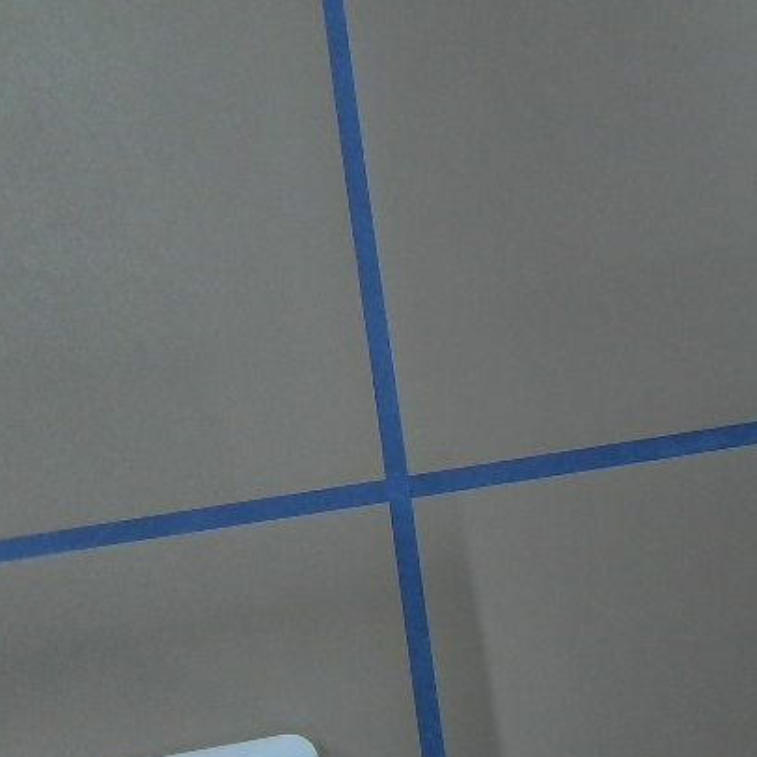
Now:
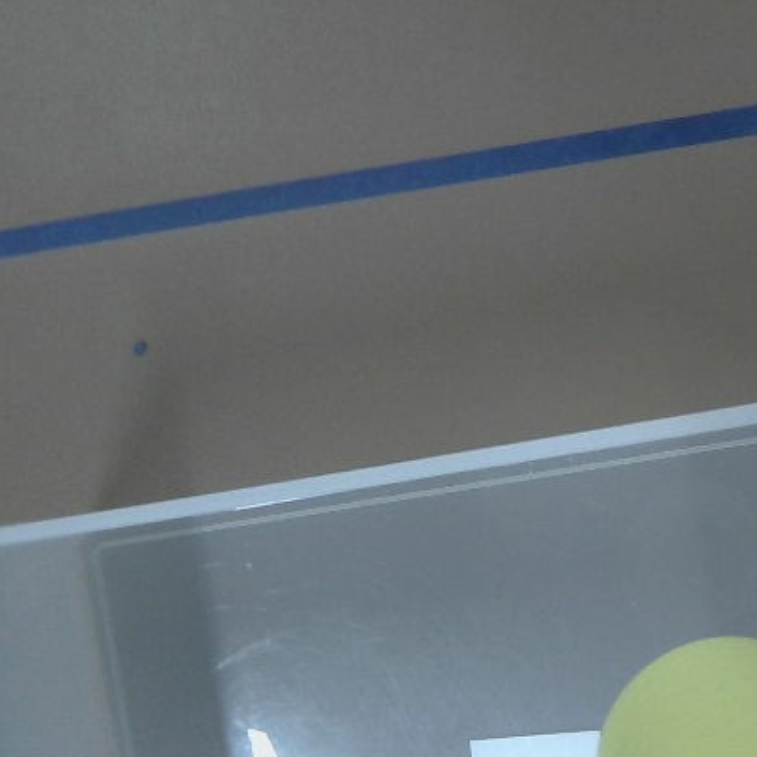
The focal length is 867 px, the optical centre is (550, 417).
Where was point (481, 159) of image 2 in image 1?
[26, 539]
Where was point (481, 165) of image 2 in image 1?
[25, 543]
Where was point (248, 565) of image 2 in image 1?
out of view
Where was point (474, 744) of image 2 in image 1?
out of view
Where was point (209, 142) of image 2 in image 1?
out of view
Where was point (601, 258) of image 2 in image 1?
[109, 617]
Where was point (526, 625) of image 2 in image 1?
out of view
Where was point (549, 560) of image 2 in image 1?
out of view
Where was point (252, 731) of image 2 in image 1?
out of view
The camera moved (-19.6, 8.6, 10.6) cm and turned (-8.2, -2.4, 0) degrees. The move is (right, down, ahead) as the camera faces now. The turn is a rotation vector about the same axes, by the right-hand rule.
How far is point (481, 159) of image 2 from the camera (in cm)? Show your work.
Same point in image 1: (26, 539)
Lens distortion: small
Corrected for the turn = (26, 539) rotated by (8.2, 2.4, 0) degrees = (79, 413)
Parallax in x = 79 − 481 = -402 px
Pixels from centre = 79 − 550 = -471 px
Depth = (focal length × move right − pixels from centre × move ahead) / parallax = (867 × (-19.6) − (-471) × 10.6) / (-402) = (-16993.2 − (-4992.6)) / (-402) = -12000.6 / (-402) = 29.9 cm
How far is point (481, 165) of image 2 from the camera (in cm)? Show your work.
Same point in image 1: (25, 543)
Lens distortion: small
Corrected for the turn = (25, 543) rotated by (8.2, 2.4, 0) degrees = (78, 417)
Parallax in x = 78 − 481 = -403 px
Pixels from centre = 78 − 550 = -472 px
Depth = (focal length × move right − pixels from centre × move ahead) / parallax = (867 × (-19.6) − (-472) × 10.6) / (-403) = (-16993.2 − (-5003.2)) / (-403) = -11990 / (-403) = 29.8 cm
